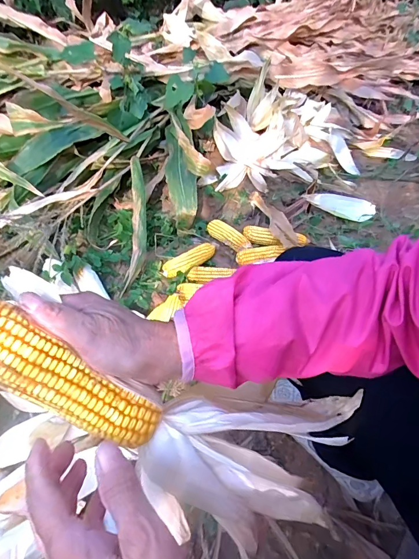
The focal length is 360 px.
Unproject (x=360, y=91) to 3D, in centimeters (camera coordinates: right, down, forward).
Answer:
(60.2, -74.7, 138.1)

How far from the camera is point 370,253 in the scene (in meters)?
0.31

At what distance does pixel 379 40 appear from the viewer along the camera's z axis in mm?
1670

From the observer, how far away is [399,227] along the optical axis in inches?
41.40

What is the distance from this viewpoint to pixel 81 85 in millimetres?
1382

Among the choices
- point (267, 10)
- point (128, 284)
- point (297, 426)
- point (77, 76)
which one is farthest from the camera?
point (267, 10)

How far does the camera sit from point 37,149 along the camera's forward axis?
1118 mm

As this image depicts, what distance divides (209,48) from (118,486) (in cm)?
148.2

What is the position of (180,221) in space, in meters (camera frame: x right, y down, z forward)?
(-0.085, -0.173, 1.057)

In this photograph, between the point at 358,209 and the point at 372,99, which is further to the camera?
the point at 372,99

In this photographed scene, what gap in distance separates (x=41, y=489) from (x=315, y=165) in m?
1.19

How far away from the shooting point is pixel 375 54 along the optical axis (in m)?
1.57

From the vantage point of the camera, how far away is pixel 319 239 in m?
1.04

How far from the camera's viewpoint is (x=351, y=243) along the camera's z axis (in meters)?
0.98

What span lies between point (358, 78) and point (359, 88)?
0.184 ft

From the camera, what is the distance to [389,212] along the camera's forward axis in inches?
42.77

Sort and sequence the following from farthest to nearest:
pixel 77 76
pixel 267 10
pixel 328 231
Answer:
1. pixel 267 10
2. pixel 77 76
3. pixel 328 231

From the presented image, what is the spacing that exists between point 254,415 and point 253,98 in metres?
1.28

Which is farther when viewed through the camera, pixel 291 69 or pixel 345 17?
pixel 345 17

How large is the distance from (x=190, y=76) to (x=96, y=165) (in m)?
0.48

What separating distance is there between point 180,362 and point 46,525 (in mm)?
120

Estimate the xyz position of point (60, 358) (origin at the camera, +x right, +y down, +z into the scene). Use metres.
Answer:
(-0.105, 0.055, 0.260)

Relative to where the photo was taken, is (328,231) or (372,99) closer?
(328,231)
